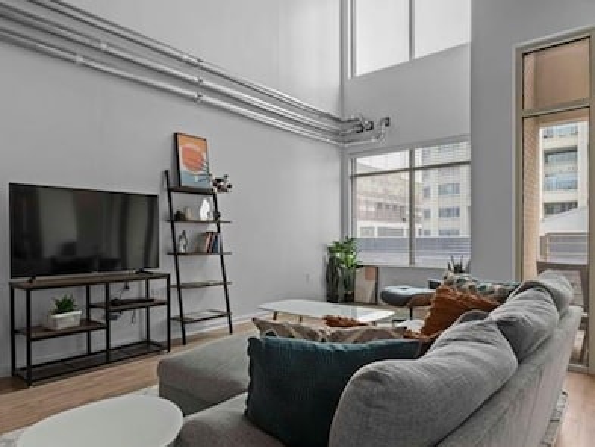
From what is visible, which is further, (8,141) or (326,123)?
(326,123)

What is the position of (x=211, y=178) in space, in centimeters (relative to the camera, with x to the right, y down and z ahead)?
(-98, -51, 509)

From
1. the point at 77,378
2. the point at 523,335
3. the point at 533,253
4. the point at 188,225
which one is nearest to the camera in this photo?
the point at 523,335

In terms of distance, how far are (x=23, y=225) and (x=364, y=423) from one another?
3354 mm

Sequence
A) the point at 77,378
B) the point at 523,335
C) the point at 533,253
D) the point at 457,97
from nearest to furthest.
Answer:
the point at 523,335 → the point at 77,378 → the point at 533,253 → the point at 457,97

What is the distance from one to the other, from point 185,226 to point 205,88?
1.58 meters

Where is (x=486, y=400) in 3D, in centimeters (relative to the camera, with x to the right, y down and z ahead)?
(52, 48, 123)

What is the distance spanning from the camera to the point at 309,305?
4.43 meters

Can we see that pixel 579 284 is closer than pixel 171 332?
Yes

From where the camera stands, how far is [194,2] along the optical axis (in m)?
4.99

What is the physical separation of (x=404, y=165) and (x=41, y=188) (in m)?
4.98

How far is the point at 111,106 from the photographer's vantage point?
426cm

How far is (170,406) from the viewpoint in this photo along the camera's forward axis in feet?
5.30

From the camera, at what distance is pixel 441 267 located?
6.40 meters

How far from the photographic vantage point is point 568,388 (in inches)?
134

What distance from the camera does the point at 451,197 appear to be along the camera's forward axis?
646cm

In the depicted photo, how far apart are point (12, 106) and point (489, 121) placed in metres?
4.25

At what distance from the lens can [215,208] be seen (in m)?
5.06

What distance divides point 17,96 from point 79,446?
329 cm

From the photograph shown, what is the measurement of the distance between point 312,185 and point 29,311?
4287 millimetres

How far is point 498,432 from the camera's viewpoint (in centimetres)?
110

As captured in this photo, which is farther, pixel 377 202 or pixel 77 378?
pixel 377 202

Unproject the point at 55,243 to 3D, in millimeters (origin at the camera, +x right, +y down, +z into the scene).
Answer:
(-1977, 163, 3625)
